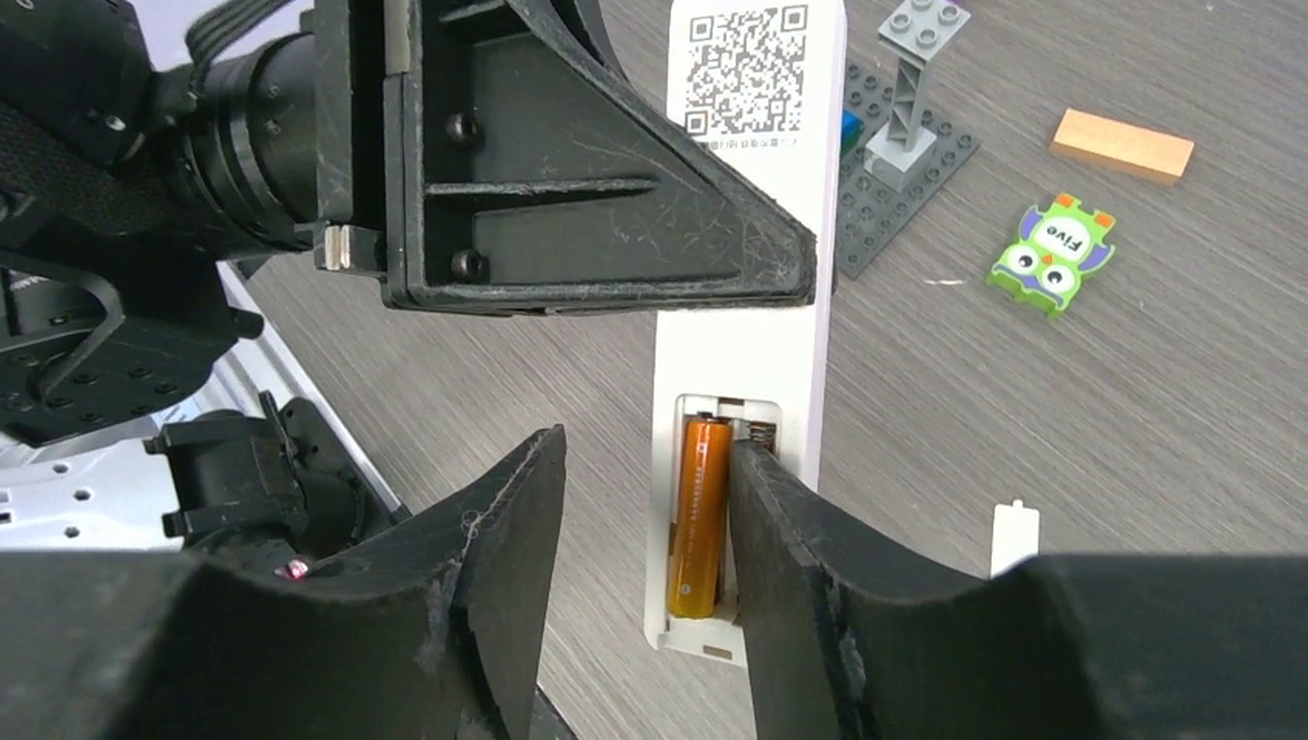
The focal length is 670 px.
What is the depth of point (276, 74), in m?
0.16
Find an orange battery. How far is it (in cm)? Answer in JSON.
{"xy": [705, 454], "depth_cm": 14.1}
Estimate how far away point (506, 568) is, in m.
0.09
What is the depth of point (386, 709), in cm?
5.8
